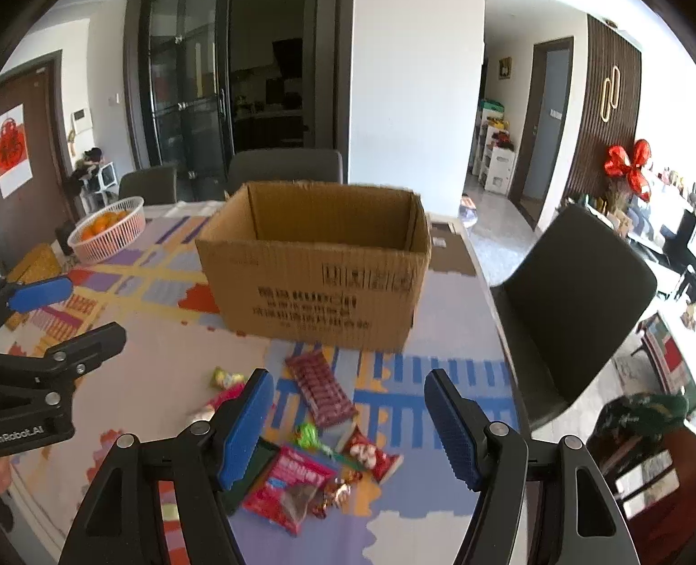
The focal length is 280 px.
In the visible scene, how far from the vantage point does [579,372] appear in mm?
443

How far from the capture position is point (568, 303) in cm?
51.1

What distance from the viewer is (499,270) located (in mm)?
1772

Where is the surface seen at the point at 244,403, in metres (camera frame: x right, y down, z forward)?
(-0.036, 0.042, 0.086)

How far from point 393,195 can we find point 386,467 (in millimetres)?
308

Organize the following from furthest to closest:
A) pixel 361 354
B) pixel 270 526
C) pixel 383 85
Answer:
pixel 383 85, pixel 361 354, pixel 270 526

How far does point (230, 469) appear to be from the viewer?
6.2cm

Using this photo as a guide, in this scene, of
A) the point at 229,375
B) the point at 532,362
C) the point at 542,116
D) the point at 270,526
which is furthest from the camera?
the point at 542,116

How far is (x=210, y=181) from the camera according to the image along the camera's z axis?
1.650 m

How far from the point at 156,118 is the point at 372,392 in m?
2.141

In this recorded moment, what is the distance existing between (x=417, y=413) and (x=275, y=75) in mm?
3961

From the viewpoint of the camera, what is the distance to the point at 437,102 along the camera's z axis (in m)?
1.054

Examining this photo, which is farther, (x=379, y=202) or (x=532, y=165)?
(x=532, y=165)

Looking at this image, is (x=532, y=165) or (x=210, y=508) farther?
(x=532, y=165)

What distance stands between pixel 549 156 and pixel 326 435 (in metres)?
3.474

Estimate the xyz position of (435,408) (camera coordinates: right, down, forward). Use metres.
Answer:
(0.034, 0.049, 0.097)

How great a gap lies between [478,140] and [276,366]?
4038 mm

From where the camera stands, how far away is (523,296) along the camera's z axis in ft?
2.238

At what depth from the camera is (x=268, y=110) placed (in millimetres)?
2999

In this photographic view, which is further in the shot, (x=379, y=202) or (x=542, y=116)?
(x=542, y=116)

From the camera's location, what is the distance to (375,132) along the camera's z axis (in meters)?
1.203

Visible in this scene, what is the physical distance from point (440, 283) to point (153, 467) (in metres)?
0.442

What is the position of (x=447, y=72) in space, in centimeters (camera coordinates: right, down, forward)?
(45.1, -96.9, 94.8)
